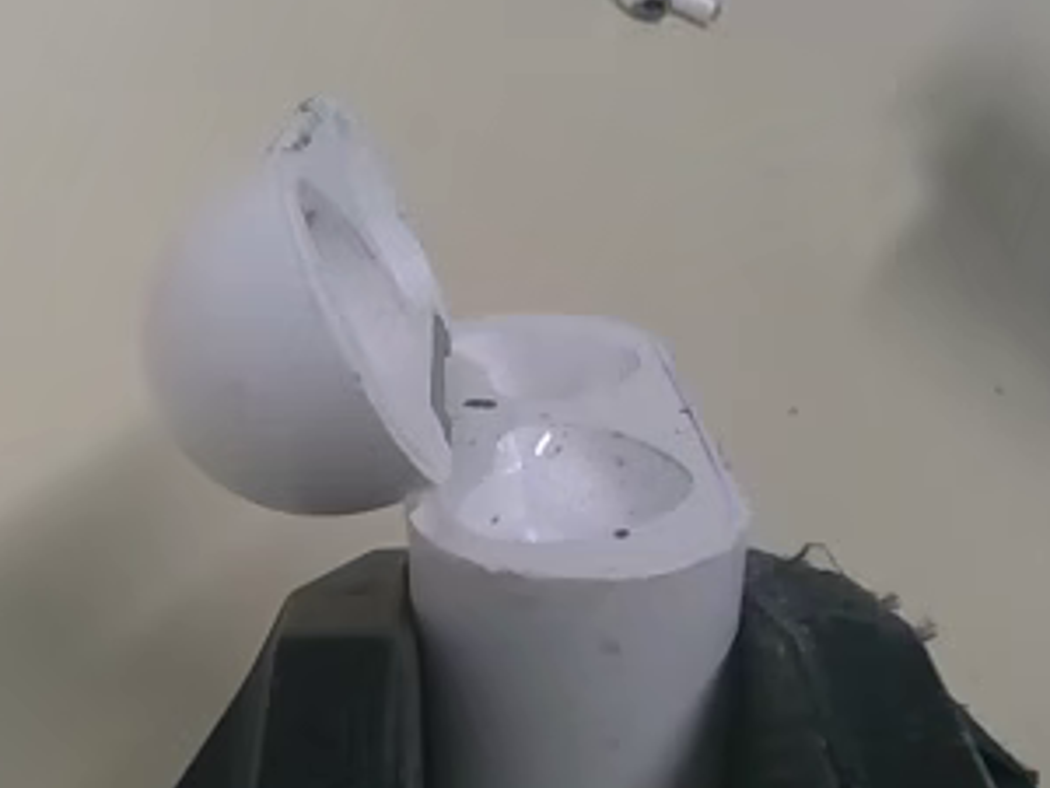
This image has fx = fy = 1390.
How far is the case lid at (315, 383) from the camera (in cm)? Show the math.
Actual size ≈ 2.1 cm
Edges: (227, 193), (373, 507)
Size in the image = √((373 − 227)² + (507 − 193)²) = 346 px
Distance = focal length × actual size ÷ size in the image = 1390 × 2.1 ÷ 346 = 8.4 cm
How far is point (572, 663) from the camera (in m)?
0.08
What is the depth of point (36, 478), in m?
0.17
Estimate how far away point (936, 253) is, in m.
0.31
